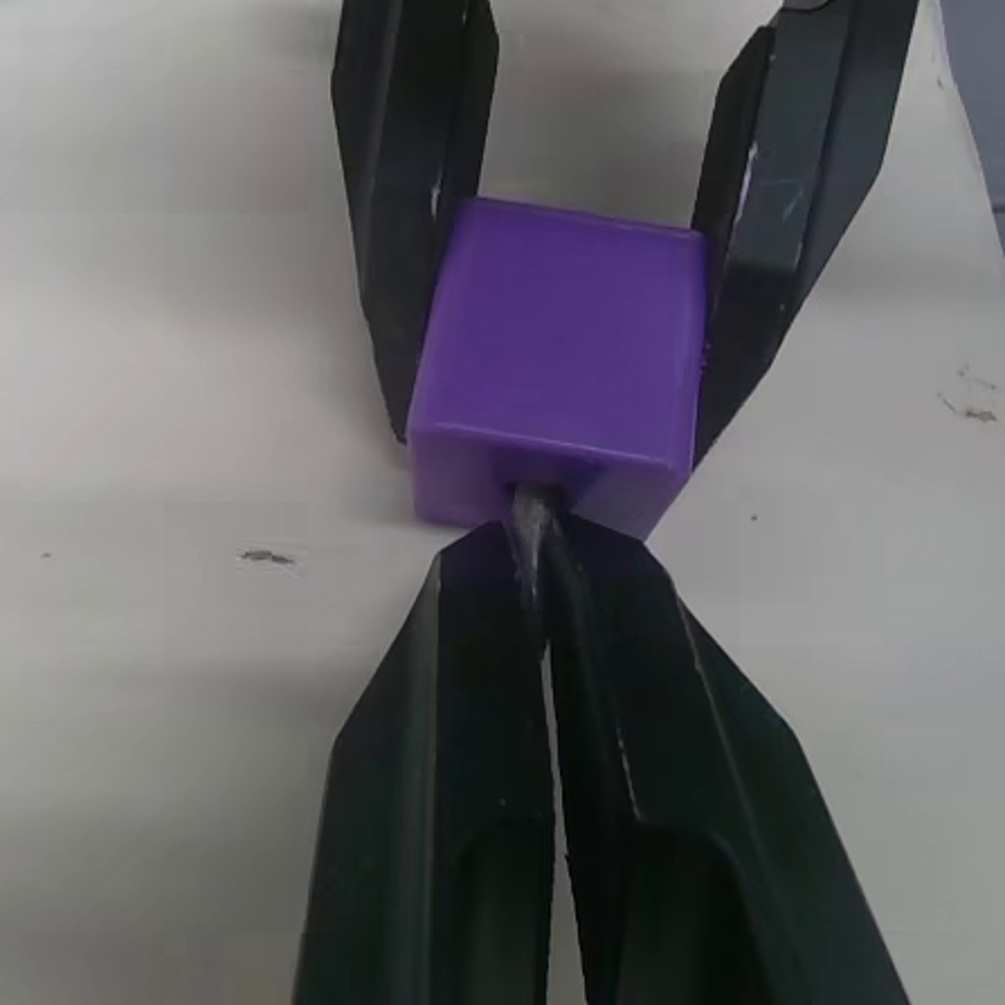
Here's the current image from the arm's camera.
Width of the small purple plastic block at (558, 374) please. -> 2.9 centimetres
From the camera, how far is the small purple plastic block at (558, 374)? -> 9.4 centimetres
